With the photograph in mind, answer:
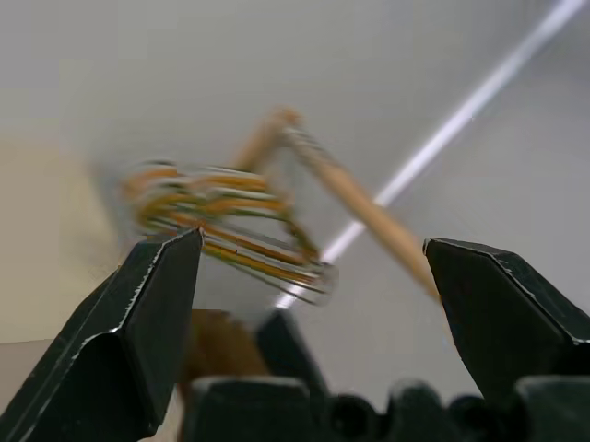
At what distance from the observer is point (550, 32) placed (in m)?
0.913

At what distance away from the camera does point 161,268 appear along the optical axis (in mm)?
74

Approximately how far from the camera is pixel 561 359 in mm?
61

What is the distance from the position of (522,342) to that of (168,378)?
7.0 cm

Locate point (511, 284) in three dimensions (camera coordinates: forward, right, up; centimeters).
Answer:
(7.1, 4.3, -1.3)

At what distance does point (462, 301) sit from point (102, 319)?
0.256ft

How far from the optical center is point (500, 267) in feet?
0.246

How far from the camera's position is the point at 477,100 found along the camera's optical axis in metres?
1.012

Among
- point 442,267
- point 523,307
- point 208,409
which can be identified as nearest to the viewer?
point 208,409

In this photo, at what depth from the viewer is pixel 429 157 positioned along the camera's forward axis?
3.433 ft

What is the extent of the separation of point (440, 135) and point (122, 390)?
1104 mm

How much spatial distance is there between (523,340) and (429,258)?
0.134 ft

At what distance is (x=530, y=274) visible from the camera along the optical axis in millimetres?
72

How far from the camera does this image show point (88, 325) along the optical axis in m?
0.060

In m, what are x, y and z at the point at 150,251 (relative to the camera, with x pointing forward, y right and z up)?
(0.077, -0.030, -0.007)

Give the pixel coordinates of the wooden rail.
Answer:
(355, 199)

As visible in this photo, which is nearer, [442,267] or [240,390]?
[240,390]
